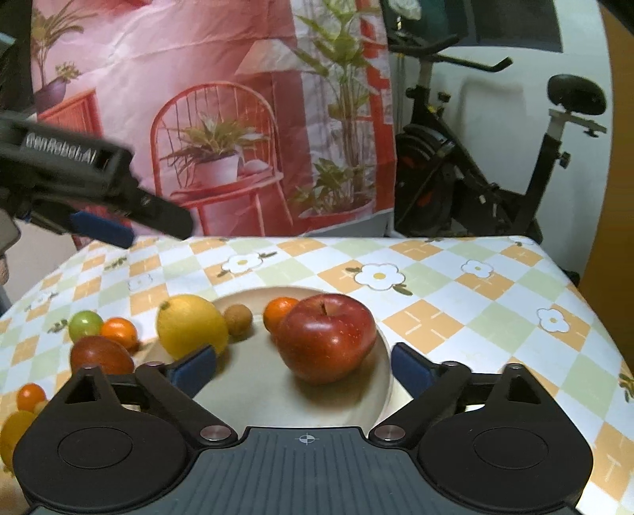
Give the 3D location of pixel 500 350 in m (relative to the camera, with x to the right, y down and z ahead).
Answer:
(0.167, 0.062, 0.205)

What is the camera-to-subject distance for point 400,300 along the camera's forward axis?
0.283 m

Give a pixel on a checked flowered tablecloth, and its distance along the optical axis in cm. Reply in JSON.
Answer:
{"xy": [435, 325], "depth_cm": 24.6}

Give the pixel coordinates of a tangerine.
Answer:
[279, 313]

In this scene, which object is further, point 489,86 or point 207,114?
point 489,86

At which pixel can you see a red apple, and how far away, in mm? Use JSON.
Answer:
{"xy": [328, 336], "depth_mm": 174}

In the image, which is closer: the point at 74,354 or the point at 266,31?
the point at 74,354

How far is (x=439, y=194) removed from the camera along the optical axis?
1.089 metres

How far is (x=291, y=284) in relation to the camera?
0.333 metres

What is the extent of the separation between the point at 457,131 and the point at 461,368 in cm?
145.9

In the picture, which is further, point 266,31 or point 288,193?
point 288,193

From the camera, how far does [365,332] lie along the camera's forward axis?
7.17 inches

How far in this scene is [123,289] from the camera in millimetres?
368

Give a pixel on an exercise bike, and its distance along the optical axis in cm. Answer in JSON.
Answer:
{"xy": [475, 178], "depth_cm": 75.6}

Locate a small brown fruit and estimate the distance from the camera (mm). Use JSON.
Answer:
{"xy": [238, 316], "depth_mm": 250}

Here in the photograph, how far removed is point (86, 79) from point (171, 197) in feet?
1.602

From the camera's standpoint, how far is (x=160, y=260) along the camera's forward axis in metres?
0.432

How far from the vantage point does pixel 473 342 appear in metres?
0.219

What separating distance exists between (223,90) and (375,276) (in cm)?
77.2

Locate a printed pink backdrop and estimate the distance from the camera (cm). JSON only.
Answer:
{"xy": [221, 119], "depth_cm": 78.7}

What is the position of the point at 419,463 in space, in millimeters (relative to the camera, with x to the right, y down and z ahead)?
(23, 37, 47)

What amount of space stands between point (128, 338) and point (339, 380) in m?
0.205

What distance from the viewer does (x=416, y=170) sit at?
1.133m
